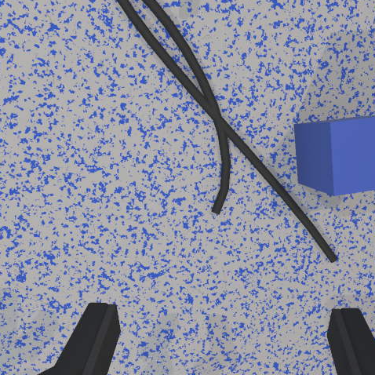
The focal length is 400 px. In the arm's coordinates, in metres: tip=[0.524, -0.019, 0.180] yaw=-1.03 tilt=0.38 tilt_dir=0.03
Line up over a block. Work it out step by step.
Block: at (353, 154)
Going straight down, the gripper lands at: (187, 225)
Error right in the image ≈ 0.085 m
Error up in the image ≈ 0.050 m
Image right, in the arm's axes = (cos(yaw), sin(yaw)) = (cos(-1.03), sin(-1.03)) = (0.515, -0.857)
Image up, in the arm's axes = (-sin(yaw), cos(yaw)) = (0.857, 0.515)
Move = error right × image right + error up × image up = 0.085 × (0.515, -0.857) + 0.050 × (0.857, 0.515) = (0.087, -0.047) m
Target = tip + move = (0.524, -0.019) + (0.087, -0.047) = (0.611, -0.066) m
Distance to move = √(0.087² + (-0.047)²) = 0.099 m
Lined up already (within 0.02 m)? 0.099 ≥ 0.02, so no
